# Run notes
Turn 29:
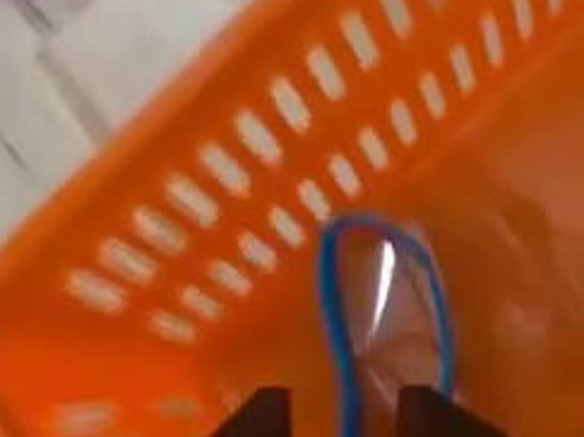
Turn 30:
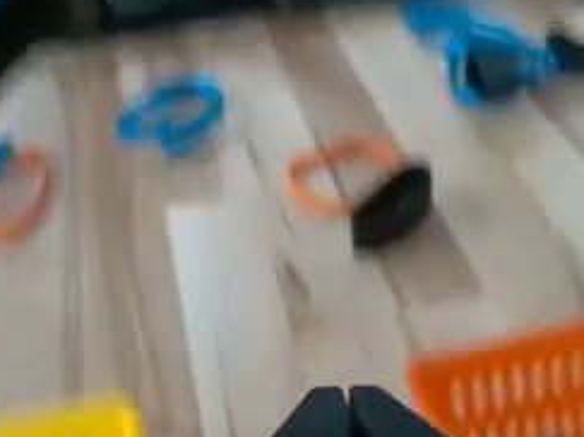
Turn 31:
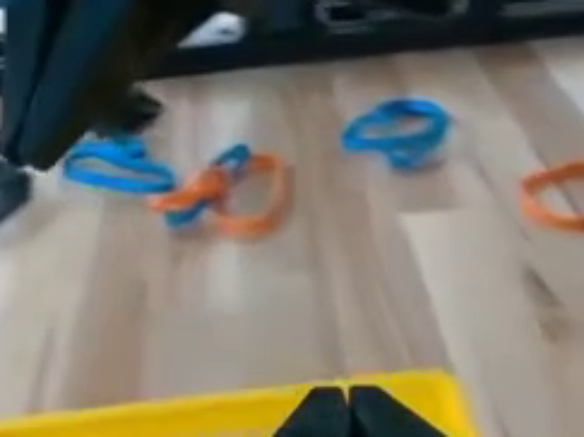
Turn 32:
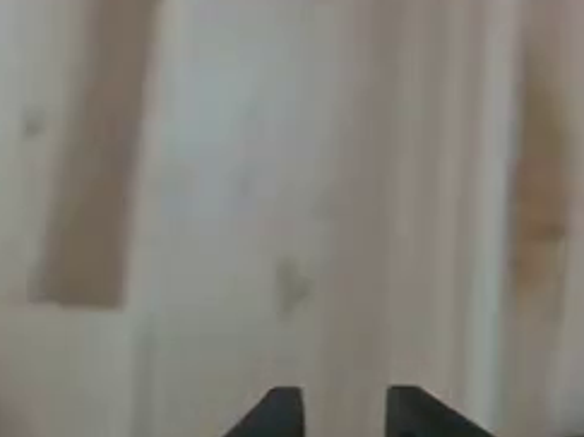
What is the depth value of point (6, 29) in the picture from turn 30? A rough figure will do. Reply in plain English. Point (6, 29) in the picture from turn 30 has a depth from the camera of 21 centimeters.
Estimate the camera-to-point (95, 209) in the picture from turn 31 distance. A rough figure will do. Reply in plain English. The distance between the lens and point (95, 209) in the picture from turn 31 is 44 centimeters.
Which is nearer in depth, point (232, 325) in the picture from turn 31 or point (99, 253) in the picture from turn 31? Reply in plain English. Between point (232, 325) in the picture from turn 31 and point (99, 253) in the picture from turn 31, the lens is nearest to point (232, 325) in the picture from turn 31.
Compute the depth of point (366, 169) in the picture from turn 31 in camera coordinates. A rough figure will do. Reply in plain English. The z-distance from the camera to point (366, 169) in the picture from turn 31 is 46 centimeters.
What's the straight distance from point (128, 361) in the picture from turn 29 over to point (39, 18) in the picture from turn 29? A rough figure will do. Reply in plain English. Going straight from point (128, 361) in the picture from turn 29 to point (39, 18) in the picture from turn 29 covers 10 centimeters.
